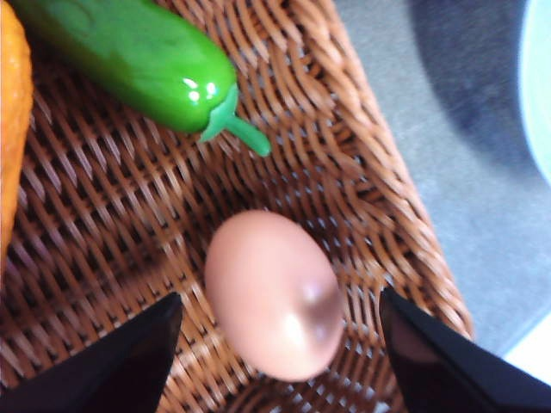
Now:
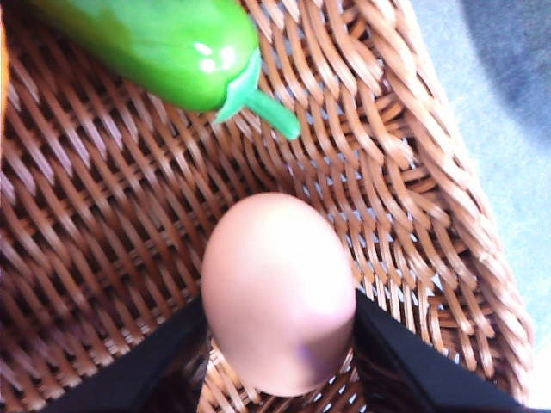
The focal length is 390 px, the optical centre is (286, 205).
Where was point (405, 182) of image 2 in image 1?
[358, 193]
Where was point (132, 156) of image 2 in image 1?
[128, 170]
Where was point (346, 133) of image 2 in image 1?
[309, 152]
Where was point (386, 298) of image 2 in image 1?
[349, 295]
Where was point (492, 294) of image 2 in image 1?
[431, 288]
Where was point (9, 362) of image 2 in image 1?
[14, 349]
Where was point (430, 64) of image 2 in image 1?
[373, 99]
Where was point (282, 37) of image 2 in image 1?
[256, 75]
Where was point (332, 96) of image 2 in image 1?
[297, 122]
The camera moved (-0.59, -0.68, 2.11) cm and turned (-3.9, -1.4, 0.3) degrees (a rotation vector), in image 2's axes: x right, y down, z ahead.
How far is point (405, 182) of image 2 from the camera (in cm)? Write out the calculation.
Same point in image 1: (358, 193)
Lens distortion: small
Corrected for the turn = (358, 193) rotated by (3.9, 1.4, -0.3) degrees = (368, 166)
Shift in x = 368 - 405 = -37 px
Pixels from centre = 368 - 286 = 82 px
Depth = (focal length * move right - pixels from centre * move ahead) / shift = (390 * (-0.59) - 82 * 2.11) / (-37) = (-230.1 - 173.02) / (-37) = -403.12 / (-37) = 10.9 cm
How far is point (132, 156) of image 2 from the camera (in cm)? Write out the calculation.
Same point in image 1: (128, 170)
Lens distortion: small
Corrected for the turn = (128, 170) rotated by (3.9, 1.4, -0.3) degrees = (137, 144)
Shift in y = 144 - 156 = -12 px
Pixels from centre = 144 - 205 = -61 px
Depth = (focal length * move down - pixels from centre * move ahead) / shift = (390 * (-0.68) - (-61) * 2.11) / (-12) = (-265.2 - (-128.71)) / (-12) = -136.49 / (-12) = 11.4 cm
